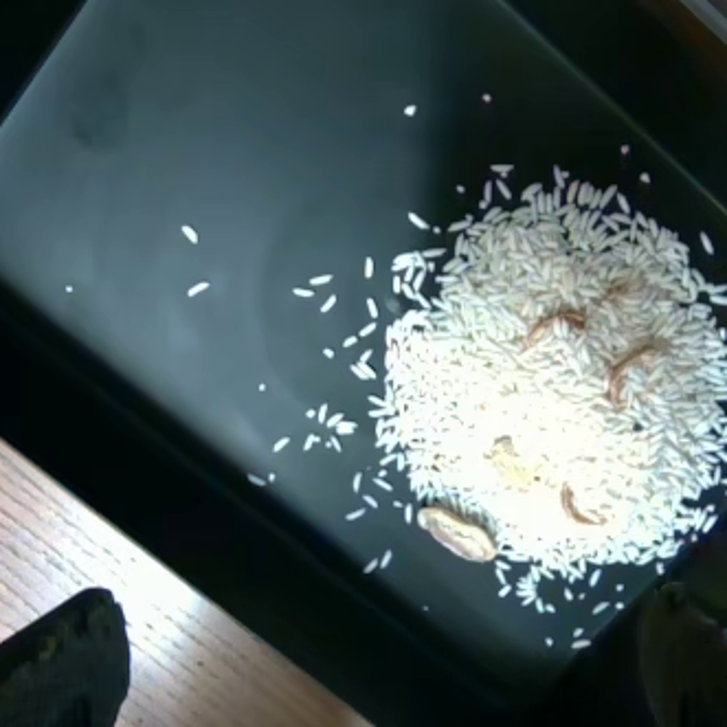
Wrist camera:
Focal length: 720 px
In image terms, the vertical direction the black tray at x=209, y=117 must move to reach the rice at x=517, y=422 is down.
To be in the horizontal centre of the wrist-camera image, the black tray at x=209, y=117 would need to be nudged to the right.
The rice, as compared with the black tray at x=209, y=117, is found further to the right in the image.
